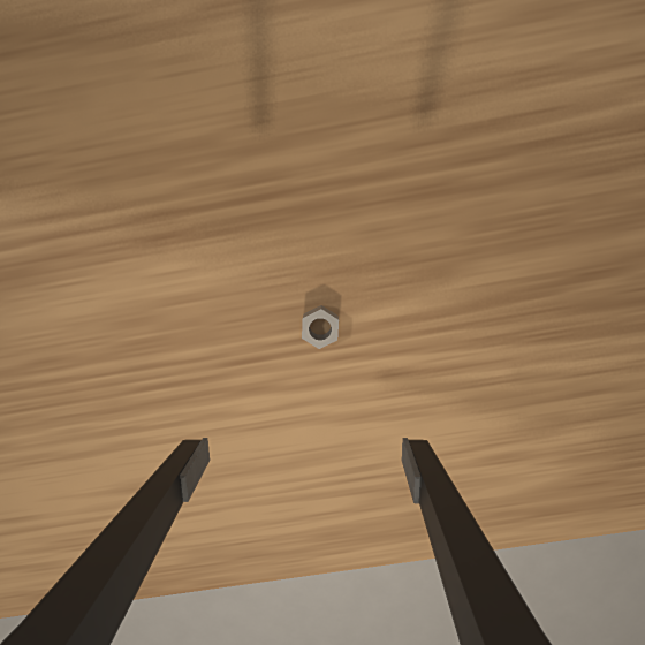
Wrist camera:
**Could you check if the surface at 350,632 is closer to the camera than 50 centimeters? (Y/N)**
N

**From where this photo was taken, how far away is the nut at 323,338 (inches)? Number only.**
8

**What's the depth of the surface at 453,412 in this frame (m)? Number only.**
0.23

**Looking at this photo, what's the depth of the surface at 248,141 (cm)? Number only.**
19

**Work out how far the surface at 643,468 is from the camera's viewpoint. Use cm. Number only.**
24

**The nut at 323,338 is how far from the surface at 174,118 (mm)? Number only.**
132

